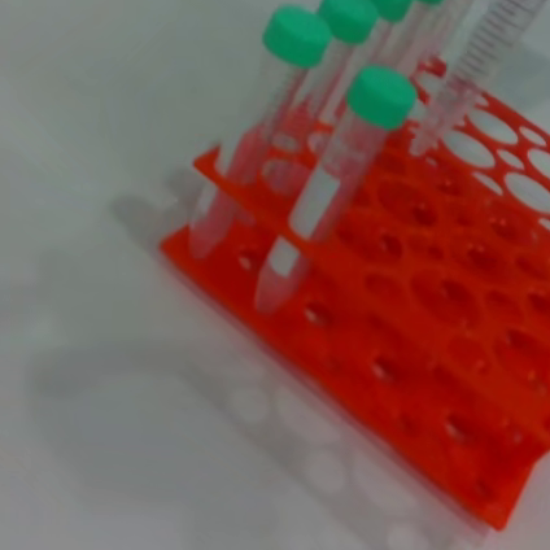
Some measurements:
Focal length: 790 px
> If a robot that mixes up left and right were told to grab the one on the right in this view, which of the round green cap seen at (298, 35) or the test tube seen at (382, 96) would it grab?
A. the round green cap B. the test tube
A
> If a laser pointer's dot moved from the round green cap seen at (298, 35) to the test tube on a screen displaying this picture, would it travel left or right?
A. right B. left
A
